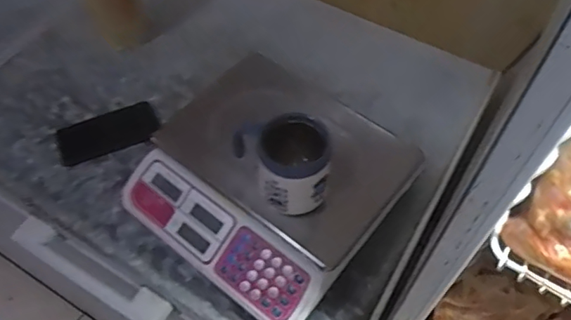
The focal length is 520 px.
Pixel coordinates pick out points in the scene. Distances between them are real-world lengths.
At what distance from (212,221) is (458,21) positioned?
86.9 centimetres

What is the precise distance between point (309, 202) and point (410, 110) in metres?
0.41

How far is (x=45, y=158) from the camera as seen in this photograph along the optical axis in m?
0.91

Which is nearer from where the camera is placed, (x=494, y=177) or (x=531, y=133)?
(x=531, y=133)

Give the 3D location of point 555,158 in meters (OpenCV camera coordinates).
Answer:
(0.225, -0.001, 0.435)

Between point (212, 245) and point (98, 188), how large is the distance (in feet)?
0.84

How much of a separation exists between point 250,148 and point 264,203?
94 mm

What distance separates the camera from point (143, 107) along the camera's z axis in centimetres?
96.4

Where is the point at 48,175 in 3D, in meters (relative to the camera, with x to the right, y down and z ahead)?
(-0.397, 0.025, 0.877)

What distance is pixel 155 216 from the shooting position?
762 millimetres

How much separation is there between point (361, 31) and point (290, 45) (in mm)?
147

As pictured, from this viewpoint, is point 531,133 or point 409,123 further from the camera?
point 409,123

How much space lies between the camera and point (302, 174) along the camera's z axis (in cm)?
61.5

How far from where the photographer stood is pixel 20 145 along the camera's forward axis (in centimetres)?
93.9

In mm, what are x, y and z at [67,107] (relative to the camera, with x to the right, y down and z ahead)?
(-405, -97, 968)

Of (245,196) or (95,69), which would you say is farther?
(95,69)

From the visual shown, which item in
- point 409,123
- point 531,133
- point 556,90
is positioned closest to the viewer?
point 556,90

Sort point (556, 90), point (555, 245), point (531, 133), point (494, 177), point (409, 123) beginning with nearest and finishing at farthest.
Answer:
1. point (556, 90)
2. point (531, 133)
3. point (494, 177)
4. point (555, 245)
5. point (409, 123)

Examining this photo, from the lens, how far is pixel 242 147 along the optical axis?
0.68m

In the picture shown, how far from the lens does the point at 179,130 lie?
80.3cm

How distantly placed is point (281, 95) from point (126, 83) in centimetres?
42.0

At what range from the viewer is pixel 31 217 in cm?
86.0

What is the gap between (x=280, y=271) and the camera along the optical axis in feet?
2.27
